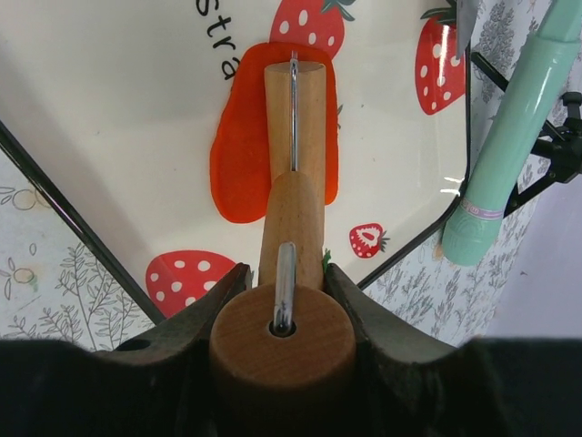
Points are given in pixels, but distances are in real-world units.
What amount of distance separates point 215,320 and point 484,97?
322mm

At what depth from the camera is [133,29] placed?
165 millimetres

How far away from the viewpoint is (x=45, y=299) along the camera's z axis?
0.192 metres

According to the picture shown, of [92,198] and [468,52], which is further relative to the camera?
[468,52]

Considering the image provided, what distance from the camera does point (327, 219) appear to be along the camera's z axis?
0.285 meters

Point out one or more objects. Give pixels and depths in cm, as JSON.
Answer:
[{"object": "small wooden roller", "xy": [296, 109], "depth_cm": 18.7}, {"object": "white strawberry-print tray", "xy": [125, 109], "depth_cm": 17.7}, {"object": "dough", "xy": [237, 155], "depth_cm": 21.8}]

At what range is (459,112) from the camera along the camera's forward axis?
0.301m

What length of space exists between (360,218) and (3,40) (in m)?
0.237

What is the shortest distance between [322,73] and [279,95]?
0.92 inches

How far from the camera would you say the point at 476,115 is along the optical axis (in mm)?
331

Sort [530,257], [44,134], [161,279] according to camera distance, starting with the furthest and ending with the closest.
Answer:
[530,257] > [161,279] > [44,134]

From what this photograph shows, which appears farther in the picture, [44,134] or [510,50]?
[510,50]

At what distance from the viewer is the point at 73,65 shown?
0.159m

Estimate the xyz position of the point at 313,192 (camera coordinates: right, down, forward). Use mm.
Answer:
(10, -11, 175)

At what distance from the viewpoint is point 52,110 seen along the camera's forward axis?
16.1 cm

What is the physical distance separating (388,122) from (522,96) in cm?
10.0

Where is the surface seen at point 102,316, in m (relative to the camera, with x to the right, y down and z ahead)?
(-0.104, 0.054, 0.213)

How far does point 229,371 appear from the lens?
7.5 centimetres
